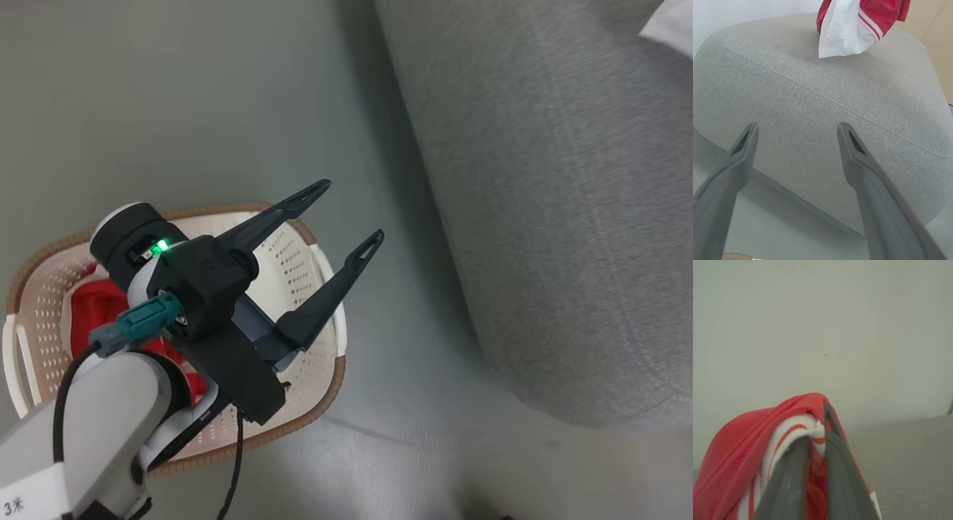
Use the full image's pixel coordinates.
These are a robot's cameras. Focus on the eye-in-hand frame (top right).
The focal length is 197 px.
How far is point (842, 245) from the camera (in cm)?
46.4
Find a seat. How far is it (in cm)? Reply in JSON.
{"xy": [820, 101], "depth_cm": 32.2}
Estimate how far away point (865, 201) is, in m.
0.082
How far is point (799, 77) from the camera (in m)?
0.333
